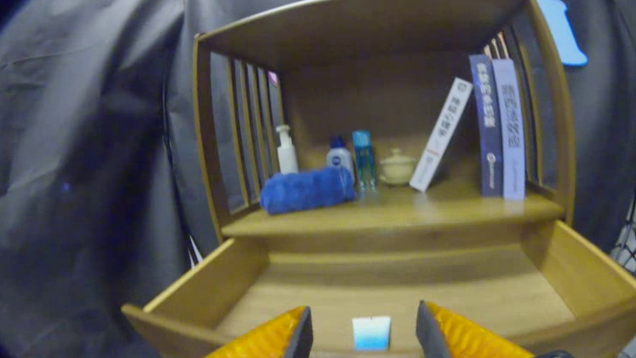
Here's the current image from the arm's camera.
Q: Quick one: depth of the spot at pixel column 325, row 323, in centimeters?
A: About 31.5 cm
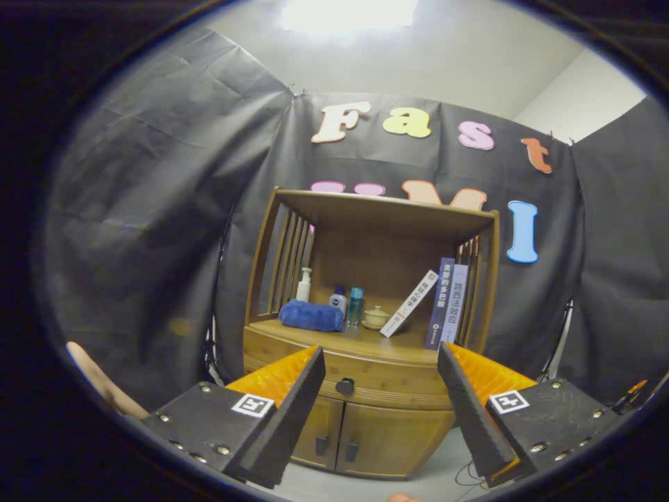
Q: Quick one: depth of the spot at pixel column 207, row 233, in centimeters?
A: About 85.0 cm
